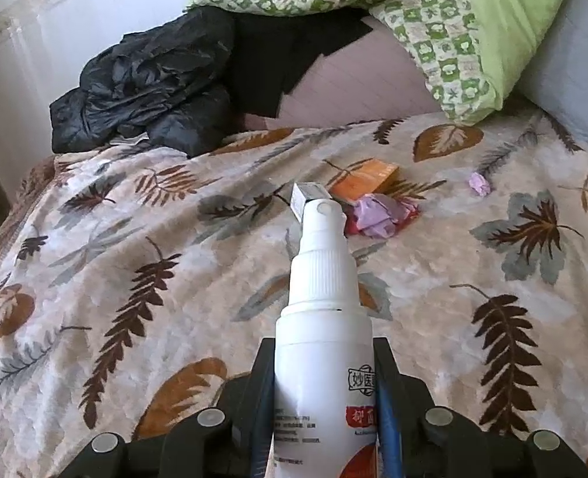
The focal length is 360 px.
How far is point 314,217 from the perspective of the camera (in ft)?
0.392

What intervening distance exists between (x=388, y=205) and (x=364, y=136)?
0.262m

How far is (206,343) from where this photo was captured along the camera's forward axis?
31.7cm

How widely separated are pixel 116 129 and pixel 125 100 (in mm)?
63

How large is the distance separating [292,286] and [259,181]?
0.436 m

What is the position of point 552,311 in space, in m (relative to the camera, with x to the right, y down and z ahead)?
(0.229, 0.063, 0.254)

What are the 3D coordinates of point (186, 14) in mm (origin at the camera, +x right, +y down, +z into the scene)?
(-250, -502, 668)

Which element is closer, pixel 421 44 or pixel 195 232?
pixel 195 232

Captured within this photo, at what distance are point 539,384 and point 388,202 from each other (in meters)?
0.245

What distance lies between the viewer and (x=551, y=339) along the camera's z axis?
0.234m

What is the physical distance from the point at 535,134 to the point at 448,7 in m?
0.289

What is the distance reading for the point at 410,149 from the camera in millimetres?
536

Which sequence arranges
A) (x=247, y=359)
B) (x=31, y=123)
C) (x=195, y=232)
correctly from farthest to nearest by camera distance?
(x=31, y=123), (x=195, y=232), (x=247, y=359)

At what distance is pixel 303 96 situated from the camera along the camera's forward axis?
2.189 ft

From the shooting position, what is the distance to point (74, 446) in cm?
23.3

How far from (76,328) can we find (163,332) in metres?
0.110

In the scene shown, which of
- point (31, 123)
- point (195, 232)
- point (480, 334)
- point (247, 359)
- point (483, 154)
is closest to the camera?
point (480, 334)

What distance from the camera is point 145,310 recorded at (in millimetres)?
356

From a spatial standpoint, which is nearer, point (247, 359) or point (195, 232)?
point (247, 359)

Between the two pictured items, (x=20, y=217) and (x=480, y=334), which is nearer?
(x=480, y=334)

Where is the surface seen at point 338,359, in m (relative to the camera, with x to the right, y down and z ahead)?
(0.011, 0.031, 0.089)

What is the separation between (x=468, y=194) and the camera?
0.420 m

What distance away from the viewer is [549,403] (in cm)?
19.4
